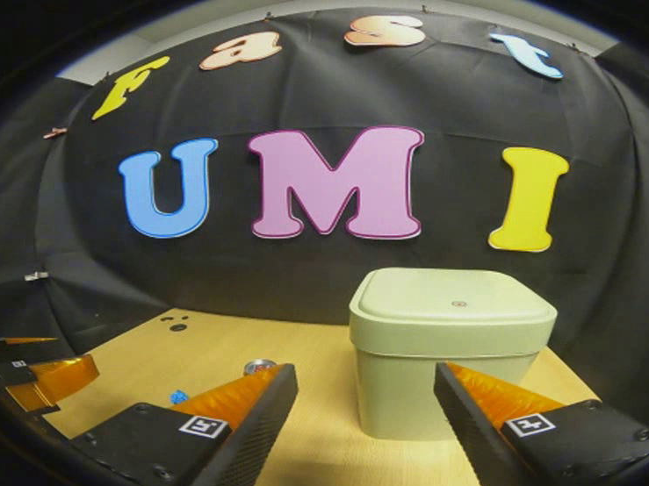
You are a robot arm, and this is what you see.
How far from the camera would you say the spot at 413,183 is?
A) 0.25 m
B) 0.51 m
=> B
How far off is the spot at 466,290 from whoever took this picture?
A) 0.56 m
B) 0.26 m
C) 0.06 m
D) 0.12 m
=> B
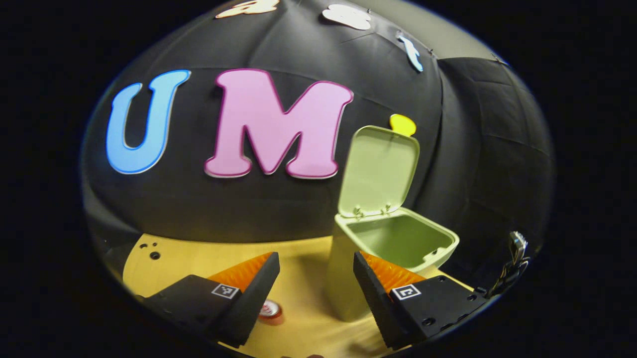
How far from the camera would you say the spot at 406,160 is?
A) 0.19 m
B) 0.32 m
=> B
How far off is the spot at 417,99 from whoever took this picture?
A) 0.50 m
B) 0.31 m
C) 0.19 m
=> A
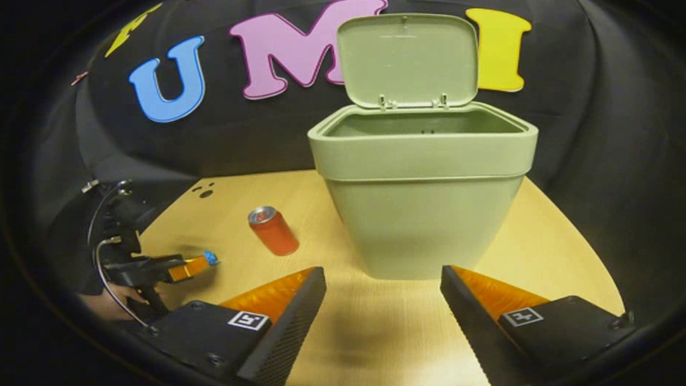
How far from the camera would you say the spot at 336,355 is?
A) 0.06 m
B) 0.12 m
C) 0.22 m
=> C
How far off is the spot at 489,238 from whoever took this picture?
A) 0.22 m
B) 0.05 m
C) 0.10 m
=> A
